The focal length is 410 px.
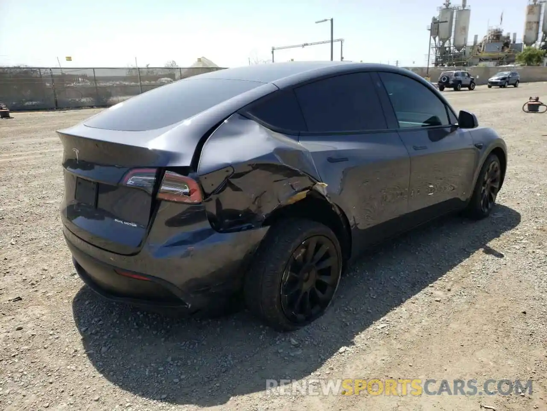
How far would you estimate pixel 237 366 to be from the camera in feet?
8.25

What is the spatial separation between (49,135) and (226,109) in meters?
11.4

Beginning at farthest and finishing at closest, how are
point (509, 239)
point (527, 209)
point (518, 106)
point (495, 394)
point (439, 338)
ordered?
1. point (518, 106)
2. point (527, 209)
3. point (509, 239)
4. point (439, 338)
5. point (495, 394)

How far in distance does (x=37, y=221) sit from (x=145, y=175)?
132 inches

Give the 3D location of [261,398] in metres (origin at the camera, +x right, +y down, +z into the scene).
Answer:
(-0.07, 1.06, 2.27)

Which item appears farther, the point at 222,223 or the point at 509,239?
the point at 509,239

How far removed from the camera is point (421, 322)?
294 cm

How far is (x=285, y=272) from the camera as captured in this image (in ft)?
8.63

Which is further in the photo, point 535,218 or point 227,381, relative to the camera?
point 535,218

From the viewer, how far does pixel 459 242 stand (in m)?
4.22

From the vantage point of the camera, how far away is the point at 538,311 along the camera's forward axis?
3.03m

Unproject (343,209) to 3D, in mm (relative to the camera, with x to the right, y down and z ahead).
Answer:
(508, 29, 2982)

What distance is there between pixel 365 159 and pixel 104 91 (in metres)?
25.2

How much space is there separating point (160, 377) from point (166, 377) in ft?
0.12

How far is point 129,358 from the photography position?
8.52 ft

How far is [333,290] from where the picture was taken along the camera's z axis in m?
3.03

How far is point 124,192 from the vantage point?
7.77 feet

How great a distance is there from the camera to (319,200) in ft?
9.27

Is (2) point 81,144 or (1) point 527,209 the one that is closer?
(2) point 81,144

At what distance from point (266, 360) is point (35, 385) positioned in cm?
134

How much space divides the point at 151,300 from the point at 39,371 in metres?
0.82

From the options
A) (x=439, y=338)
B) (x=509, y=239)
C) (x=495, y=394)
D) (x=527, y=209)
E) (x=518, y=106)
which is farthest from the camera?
(x=518, y=106)

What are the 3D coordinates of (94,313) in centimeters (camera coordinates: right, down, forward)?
(-132, 79, 304)
